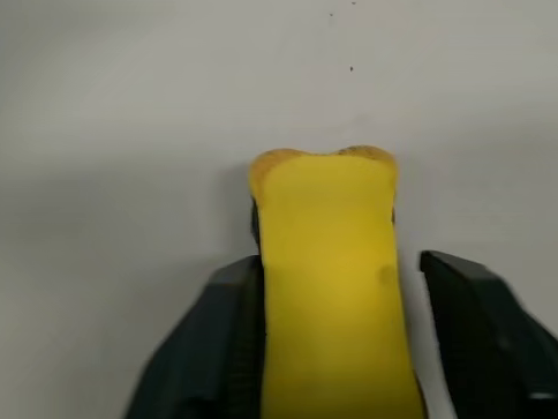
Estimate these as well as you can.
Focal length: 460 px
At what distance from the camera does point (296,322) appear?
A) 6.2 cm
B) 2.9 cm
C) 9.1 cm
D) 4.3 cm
C
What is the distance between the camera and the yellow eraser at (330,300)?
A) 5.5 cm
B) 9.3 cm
B
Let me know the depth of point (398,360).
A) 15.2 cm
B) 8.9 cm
B
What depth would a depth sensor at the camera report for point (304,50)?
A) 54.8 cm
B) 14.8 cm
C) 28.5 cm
B
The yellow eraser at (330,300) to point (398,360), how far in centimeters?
1.8 cm
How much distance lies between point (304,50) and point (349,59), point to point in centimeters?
1.5 cm
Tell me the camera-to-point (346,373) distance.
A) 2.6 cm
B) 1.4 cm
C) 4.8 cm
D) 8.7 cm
D
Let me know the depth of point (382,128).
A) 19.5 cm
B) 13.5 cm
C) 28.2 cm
B
